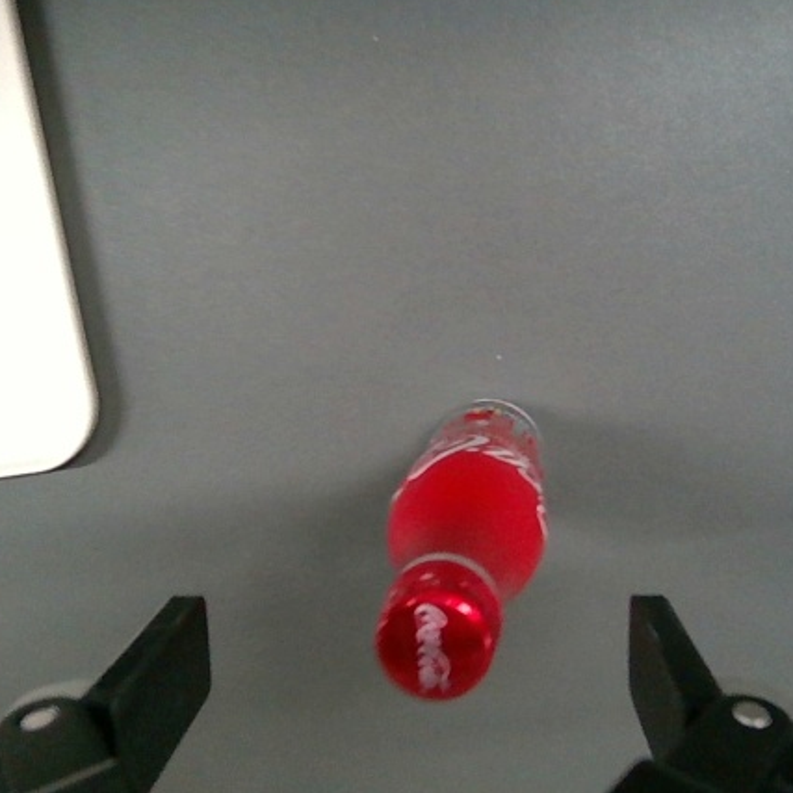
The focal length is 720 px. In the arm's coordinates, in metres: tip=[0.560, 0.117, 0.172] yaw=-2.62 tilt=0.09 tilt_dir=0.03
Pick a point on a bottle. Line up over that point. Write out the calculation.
Bottle: pixel (467, 533)
Going straight down, the gripper lands at: (411, 609)
Error right in the picture: about 0.010 m
Error up in the picture: about 0.008 m
Picture right, in the arm's axes = (cos(yaw), sin(yaw)) = (cos(-2.62), sin(-2.62)) = (-0.867, -0.498)
Picture up, in the arm's axes = (-sin(yaw), cos(yaw)) = (0.498, -0.867)
Move = error right * picture right + error up * picture up = 0.010 * (-0.867, -0.498) + 0.008 * (0.498, -0.867) = (-0.005, -0.012) m
Goal = tip + move = (0.560, 0.117) + (-0.005, -0.012) = (0.555, 0.105) m
Length of the move = sqrt((-0.005)^2 + (-0.012)^2) = 0.013 m
Lined up to begin with (within 0.02 m)? 0.013 < 0.02, so yes
